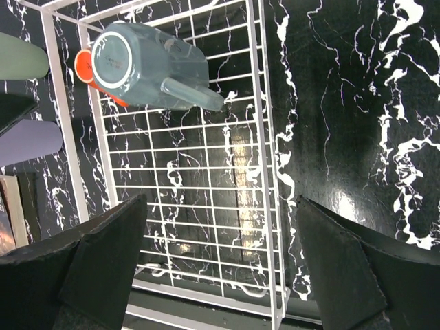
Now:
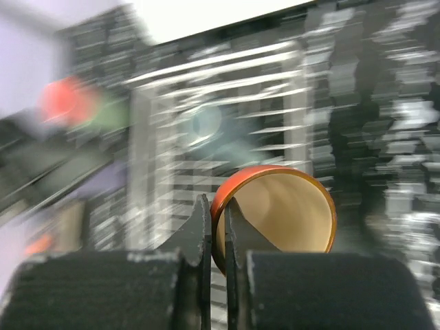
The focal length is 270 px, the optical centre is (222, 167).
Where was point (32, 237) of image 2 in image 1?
out of view
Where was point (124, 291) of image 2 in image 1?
on the gripper
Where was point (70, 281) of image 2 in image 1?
on the gripper
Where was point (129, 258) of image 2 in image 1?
on the gripper
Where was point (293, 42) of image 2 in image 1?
out of view
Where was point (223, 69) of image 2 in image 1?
out of view
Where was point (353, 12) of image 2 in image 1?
out of view
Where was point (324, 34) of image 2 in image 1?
out of view
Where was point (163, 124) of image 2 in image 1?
hidden
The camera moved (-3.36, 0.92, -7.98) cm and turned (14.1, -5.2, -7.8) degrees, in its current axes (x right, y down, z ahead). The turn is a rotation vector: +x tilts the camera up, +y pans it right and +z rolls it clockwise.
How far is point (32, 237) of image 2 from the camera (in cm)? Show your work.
Match in image 1: out of view, so can't triangulate
Depth ≈ 74.2 cm
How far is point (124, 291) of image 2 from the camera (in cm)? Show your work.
Match in image 1: it moves with the camera, so can't triangulate
Depth ≈ 3.1 cm
